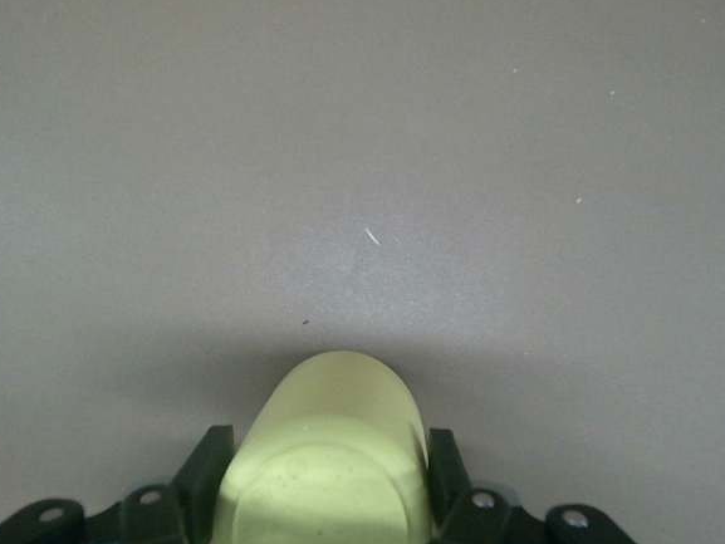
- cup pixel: [323, 469]
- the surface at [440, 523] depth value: 12.0cm
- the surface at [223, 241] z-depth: 21.4cm
